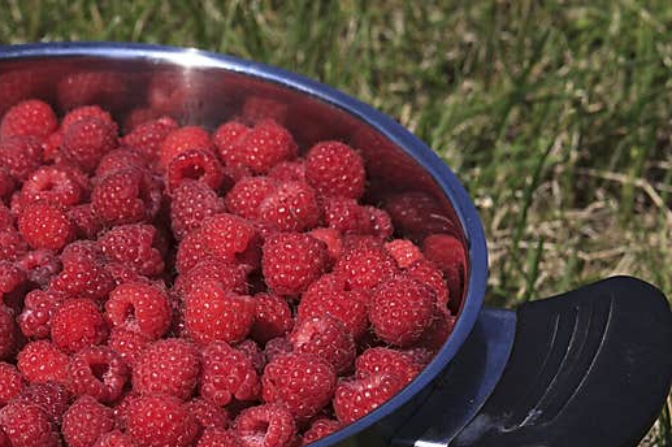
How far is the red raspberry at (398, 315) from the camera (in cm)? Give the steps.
Edges: (402, 272), (402, 348)
True size ≈ 2.1 cm
Apparent size = 348 - 272 = 76 px
Focal length ≈ 2890 px
Distance from the camera = focal length · true size / apparent size = 2890 · 2.1 / 76 = 79.9 cm
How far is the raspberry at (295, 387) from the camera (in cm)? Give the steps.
Edges: (262, 384), (337, 384)
True size ≈ 2.0 cm
Apparent size = 337 - 262 = 75 px
Distance from the camera = focal length · true size / apparent size = 2890 · 2.0 / 75 = 77.1 cm
